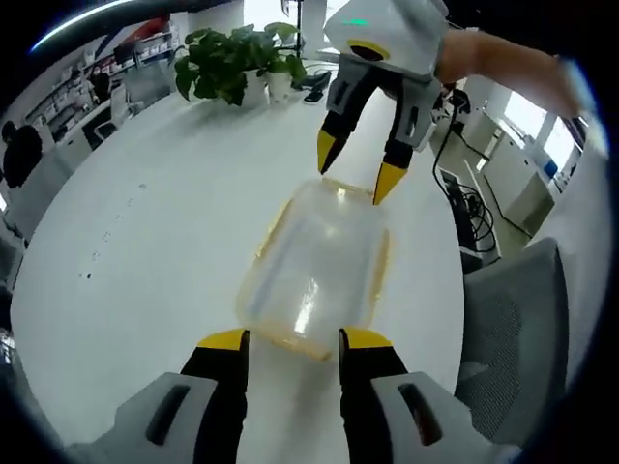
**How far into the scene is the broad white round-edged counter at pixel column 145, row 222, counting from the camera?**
I'd say 27.1 centimeters.

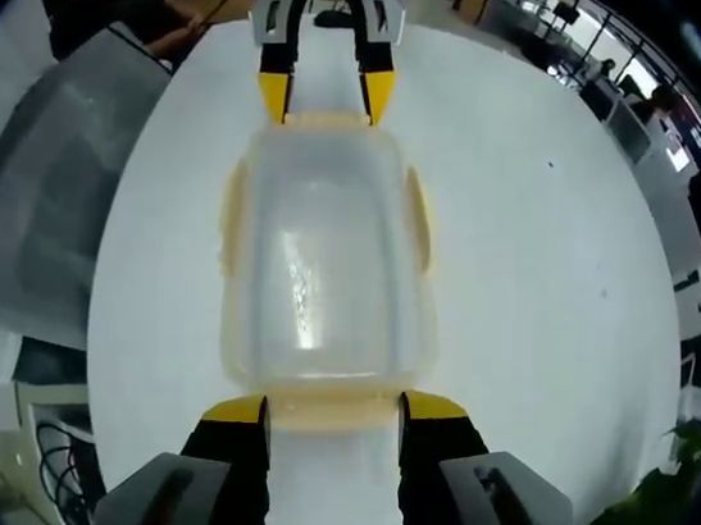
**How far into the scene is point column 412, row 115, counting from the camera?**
I'd say 30.3 centimeters.

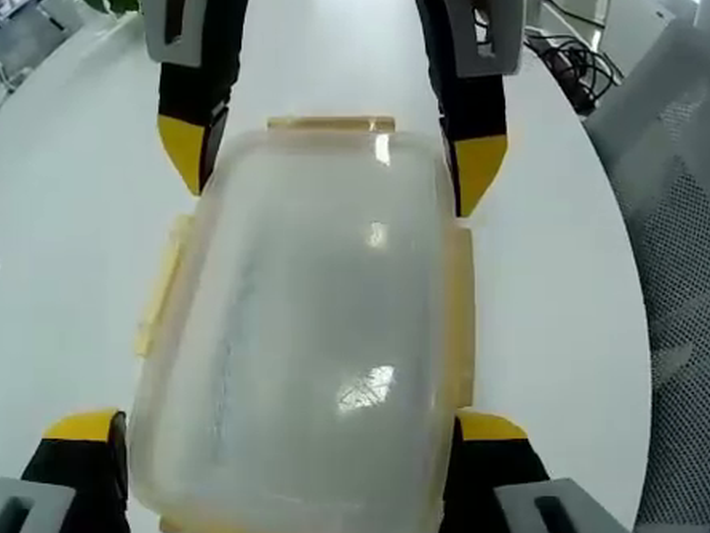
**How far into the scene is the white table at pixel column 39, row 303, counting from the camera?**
I'd say 19.1 centimeters.

